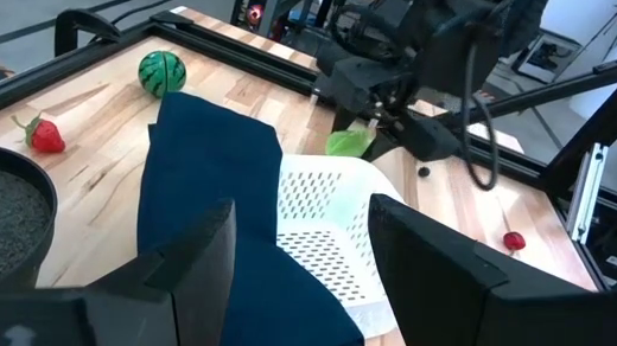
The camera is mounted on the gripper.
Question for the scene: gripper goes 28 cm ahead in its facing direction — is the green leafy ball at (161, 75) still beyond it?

Yes.

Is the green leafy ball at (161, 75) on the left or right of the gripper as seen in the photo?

The green leafy ball at (161, 75)? left.

